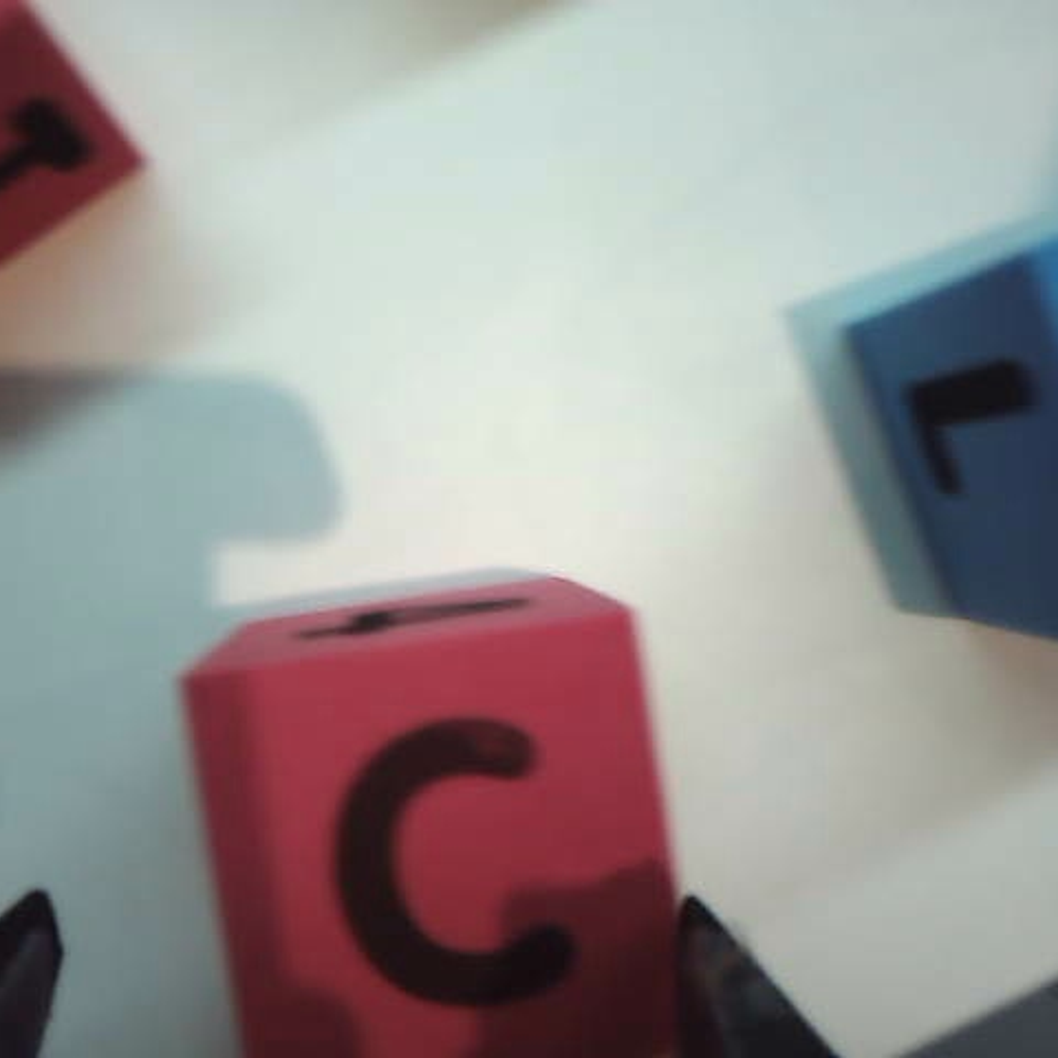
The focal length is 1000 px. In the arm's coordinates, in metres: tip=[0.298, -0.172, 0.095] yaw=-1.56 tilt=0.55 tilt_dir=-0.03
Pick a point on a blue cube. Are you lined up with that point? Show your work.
Blue cube: at (1006, 375)
Going straight down, the gripper lands at: (370, 885)
Error right in the image ~ 0.077 m
Error up in the image ~ 0.060 m
Image right, in the arm's axes = (cos(yaw), sin(yaw)) = (cos(-1.56), sin(-1.56)) = (0.011, -1.000)
Image up, in the arm's axes = (-sin(yaw), cos(yaw)) = (1.000, 0.011)
Move = error right * image right + error up * image up = 0.077 * (0.011, -1.000) + 0.060 * (1.000, 0.011) = (0.061, -0.076) m
Target = tip + move = (0.298, -0.172) + (0.061, -0.076) = (0.359, -0.248) m
Length of the move = sqrt(0.061**2 + (-0.076)**2) = 0.097 m
Lined up (within 0.02 m)? 0.097 >= 0.02, so no
